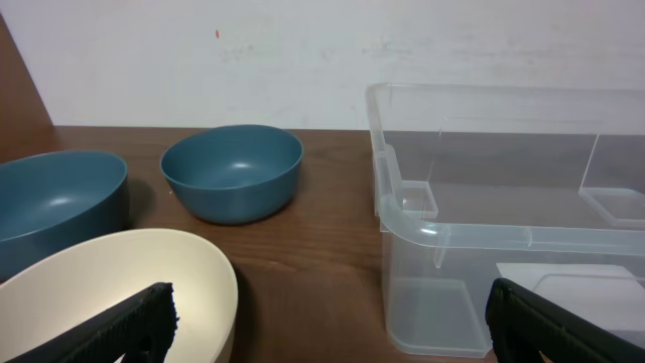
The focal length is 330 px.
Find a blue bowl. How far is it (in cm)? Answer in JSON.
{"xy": [229, 166], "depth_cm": 46.8}
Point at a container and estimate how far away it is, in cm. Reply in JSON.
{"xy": [509, 165], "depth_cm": 42.1}
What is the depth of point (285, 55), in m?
0.546
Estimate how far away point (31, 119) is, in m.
0.589
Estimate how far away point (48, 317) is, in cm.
23.9
